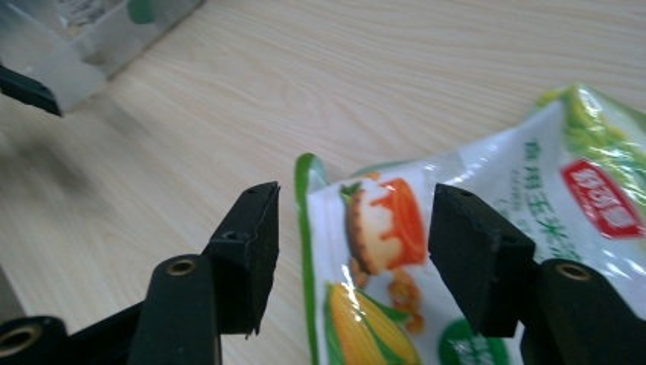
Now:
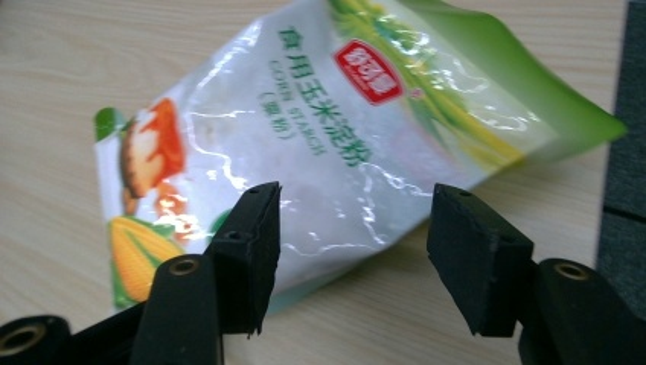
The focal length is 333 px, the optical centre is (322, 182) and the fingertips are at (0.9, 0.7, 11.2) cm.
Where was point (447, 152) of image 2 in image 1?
out of view
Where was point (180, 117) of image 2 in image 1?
[422, 208]
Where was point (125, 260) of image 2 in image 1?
[349, 331]
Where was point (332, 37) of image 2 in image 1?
[562, 151]
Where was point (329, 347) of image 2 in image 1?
out of view
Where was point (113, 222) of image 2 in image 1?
[336, 287]
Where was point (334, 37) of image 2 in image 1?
[563, 151]
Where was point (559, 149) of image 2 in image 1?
out of view
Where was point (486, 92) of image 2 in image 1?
out of view
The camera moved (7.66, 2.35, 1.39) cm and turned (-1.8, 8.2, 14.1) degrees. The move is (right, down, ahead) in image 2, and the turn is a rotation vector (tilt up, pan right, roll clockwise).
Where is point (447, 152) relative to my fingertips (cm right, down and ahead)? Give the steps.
Same point in image 1: out of view, so can't triangulate
Estimated depth ≈ 13.0 cm
Right of the camera = (x - centre x) × depth / focal length = (447 - 322) × 13.0 / 333 = 4.9 cm
Down from the camera = (y - centre y) × depth / focal length = (152 - 182) × 13.0 / 333 = -1.2 cm
Offset = (right, down, depth) - fingertips = (4.9, -1.2, 13.0) - (0.9, 0.7, 11.2) = (4.0, -1.9, 1.8) cm
Between the fingers? no
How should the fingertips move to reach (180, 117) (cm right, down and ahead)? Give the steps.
Same point in image 1: (422, 208)
Lens distortion: small
With the camera's turn undone = (422, 208) rotated by (1.8, -8.2, -14.1) degrees = (374, 178)
Parallax in x = 374 - 180 = 194 px
Pixels from centre = 374 - 322 = 52 px
Depth = (focal length × move right - pixels from centre × move ahead) / parallax = (333 × 7.66 - 52 × 1.39) / 194 = (2550.78 - 72.28) / 194 = 2478.5 / 194 = 12.8 cm
Right of the camera = (x - centre x) × depth / focal length = (180 - 322) × 12.8 / 333 = -5.5 cm
Down from the camera = (y - centre y) × depth / focal length = (117 - 182) × 12.8 / 333 = -2.5 cm
Offset = (right, down, depth) - fingertips = (-5.5, -2.5, 12.8) - (0.9, 0.7, 11.2) = (-6.4, -3.2, 1.6) cm
Between the fingers? no
